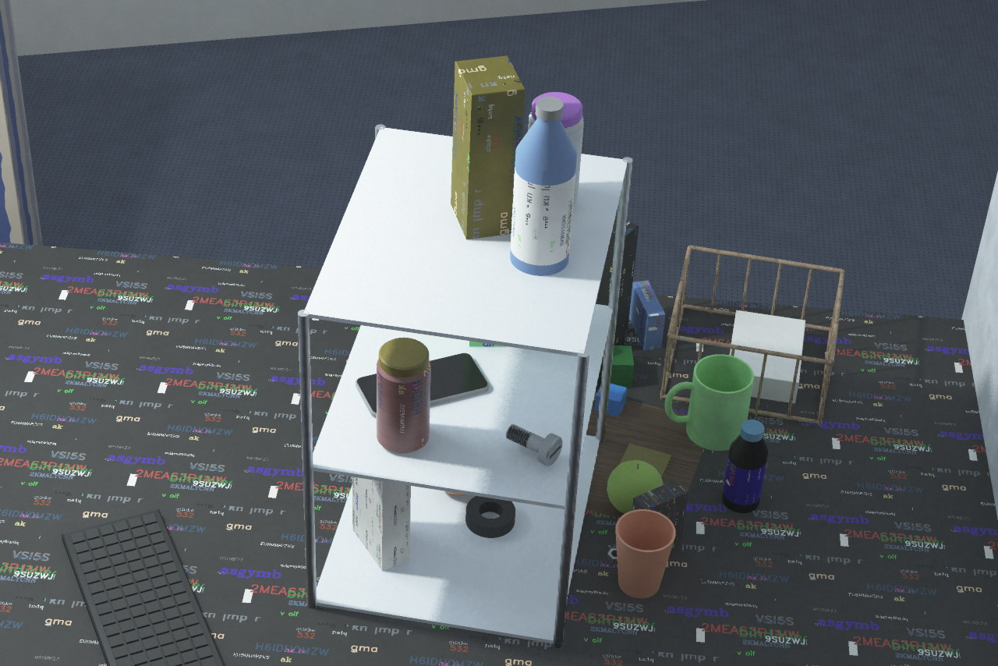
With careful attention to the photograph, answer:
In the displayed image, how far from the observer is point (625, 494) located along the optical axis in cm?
256.5

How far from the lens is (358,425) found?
7.772 feet

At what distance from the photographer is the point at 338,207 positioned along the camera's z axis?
4467 millimetres

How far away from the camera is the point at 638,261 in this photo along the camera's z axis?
435.4cm

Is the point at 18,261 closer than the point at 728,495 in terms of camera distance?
No

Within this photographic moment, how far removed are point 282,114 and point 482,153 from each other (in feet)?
8.616

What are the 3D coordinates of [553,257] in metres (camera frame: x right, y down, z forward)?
(0.062, -0.086, 2.219)

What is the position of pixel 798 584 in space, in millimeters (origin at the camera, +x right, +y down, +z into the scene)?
(388, 326, 2521)

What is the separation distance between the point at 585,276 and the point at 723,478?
55.2 cm

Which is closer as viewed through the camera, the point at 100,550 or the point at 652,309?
the point at 100,550

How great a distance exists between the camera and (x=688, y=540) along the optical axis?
2575mm

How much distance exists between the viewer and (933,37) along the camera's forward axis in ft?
16.989

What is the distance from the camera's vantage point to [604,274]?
2.794 m

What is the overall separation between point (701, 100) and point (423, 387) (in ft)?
9.044

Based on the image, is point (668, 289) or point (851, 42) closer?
point (668, 289)

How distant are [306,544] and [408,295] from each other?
0.382 meters

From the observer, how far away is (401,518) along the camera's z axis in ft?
8.076
